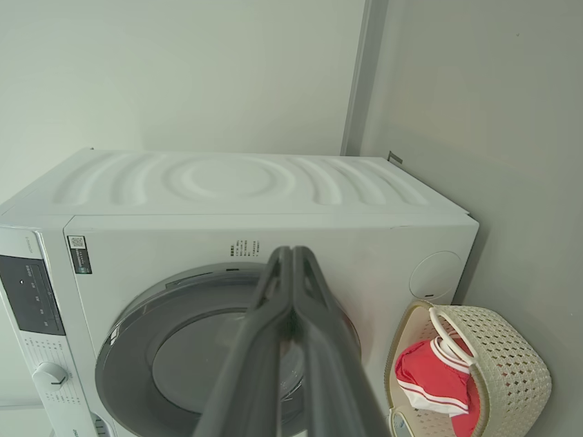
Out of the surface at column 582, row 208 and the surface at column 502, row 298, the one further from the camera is the surface at column 502, row 298.
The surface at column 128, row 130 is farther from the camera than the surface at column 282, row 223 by 0.426 m.
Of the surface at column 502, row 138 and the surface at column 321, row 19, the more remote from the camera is the surface at column 321, row 19.
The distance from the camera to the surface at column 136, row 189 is 0.605 m.
